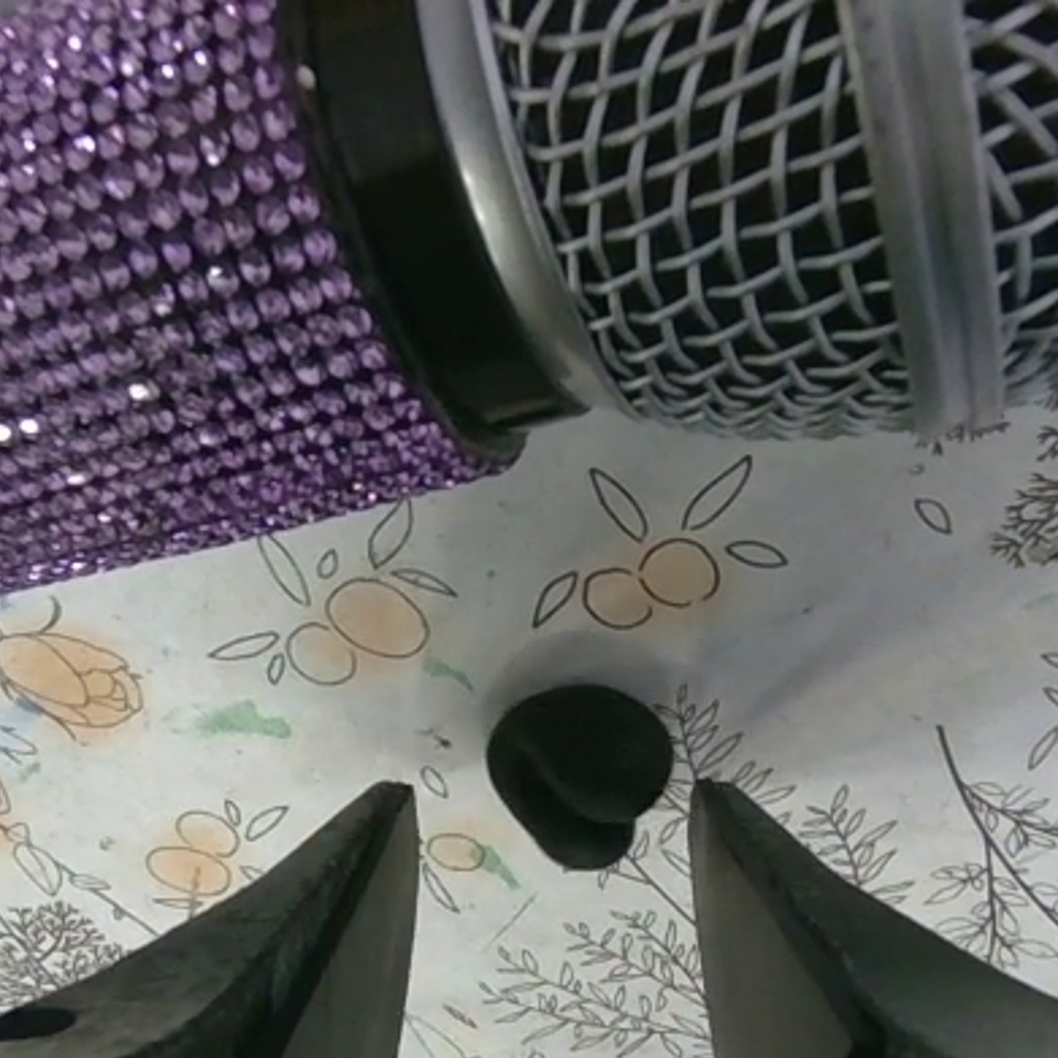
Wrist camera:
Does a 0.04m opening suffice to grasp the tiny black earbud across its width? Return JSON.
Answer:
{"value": true}
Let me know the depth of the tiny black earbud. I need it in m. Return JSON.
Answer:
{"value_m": 0.145}
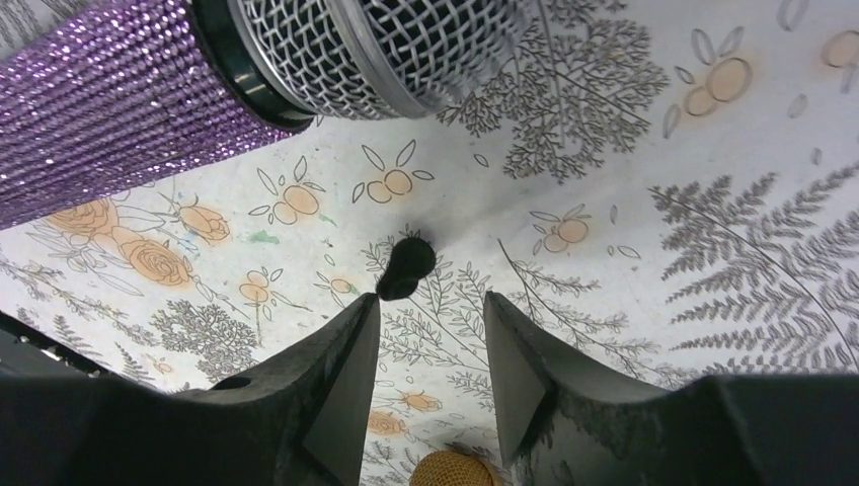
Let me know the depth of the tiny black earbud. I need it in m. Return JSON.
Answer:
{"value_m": 0.157}
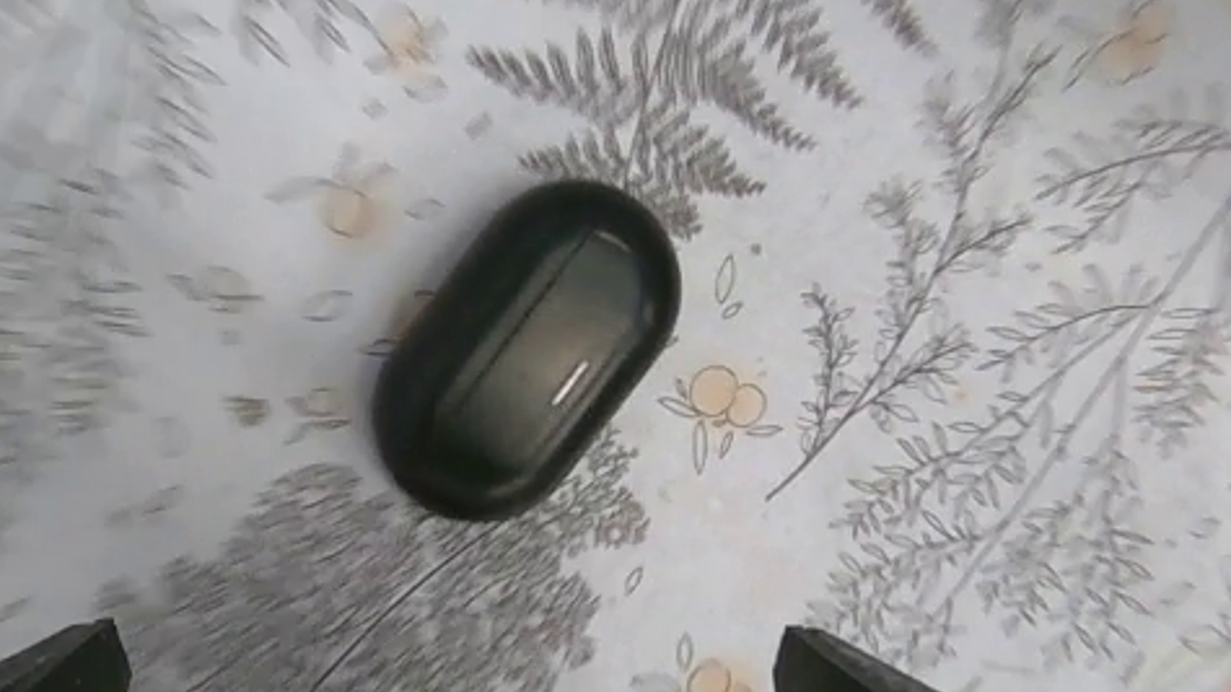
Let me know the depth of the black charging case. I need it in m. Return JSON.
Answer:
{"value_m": 0.194}
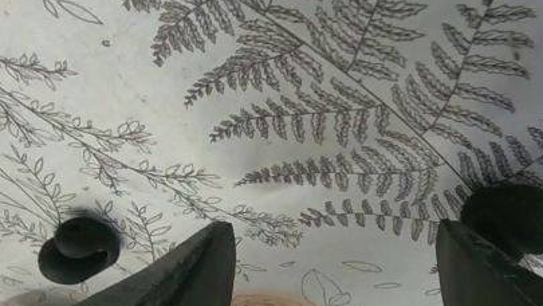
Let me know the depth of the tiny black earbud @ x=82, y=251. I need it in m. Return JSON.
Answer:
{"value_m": 0.178}
